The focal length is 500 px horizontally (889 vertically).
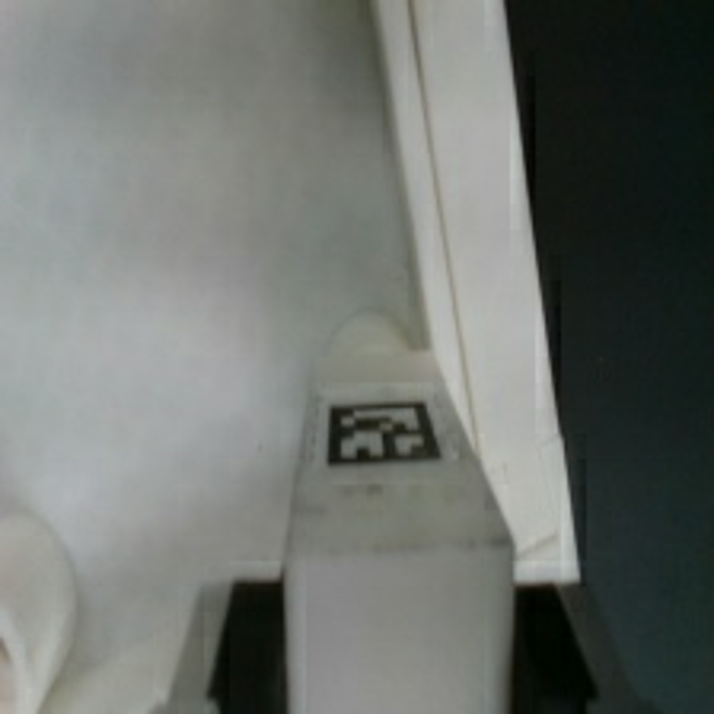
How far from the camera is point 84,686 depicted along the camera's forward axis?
163mm

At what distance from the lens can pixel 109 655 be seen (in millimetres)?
164

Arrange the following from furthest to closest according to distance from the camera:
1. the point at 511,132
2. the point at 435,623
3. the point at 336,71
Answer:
the point at 336,71 > the point at 511,132 > the point at 435,623

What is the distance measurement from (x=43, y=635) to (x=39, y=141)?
82 mm

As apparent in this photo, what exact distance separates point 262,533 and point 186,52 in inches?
3.29

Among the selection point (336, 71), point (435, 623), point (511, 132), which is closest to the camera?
point (435, 623)

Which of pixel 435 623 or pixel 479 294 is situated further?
pixel 479 294

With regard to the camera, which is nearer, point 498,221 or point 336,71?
point 498,221

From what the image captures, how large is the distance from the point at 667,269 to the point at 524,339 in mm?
62

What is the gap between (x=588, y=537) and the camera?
0.165 meters

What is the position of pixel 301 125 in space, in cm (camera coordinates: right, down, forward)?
(-1.7, -3.6, 14.4)

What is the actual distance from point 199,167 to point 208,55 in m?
0.018

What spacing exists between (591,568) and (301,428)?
9.9 centimetres

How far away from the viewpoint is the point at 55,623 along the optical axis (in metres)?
0.155

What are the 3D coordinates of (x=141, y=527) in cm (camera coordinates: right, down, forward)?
(-6.9, 3.1, 15.8)

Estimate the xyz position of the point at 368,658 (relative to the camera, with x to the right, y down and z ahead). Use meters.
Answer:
(0.001, 0.021, 0.060)

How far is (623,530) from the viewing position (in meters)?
0.166

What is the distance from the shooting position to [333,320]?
0.152 m

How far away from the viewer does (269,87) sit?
0.467 ft

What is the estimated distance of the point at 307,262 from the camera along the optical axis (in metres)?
0.149

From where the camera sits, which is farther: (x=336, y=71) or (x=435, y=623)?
(x=336, y=71)

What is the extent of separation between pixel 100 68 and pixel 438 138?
0.094 m

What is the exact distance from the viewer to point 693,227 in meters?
0.154
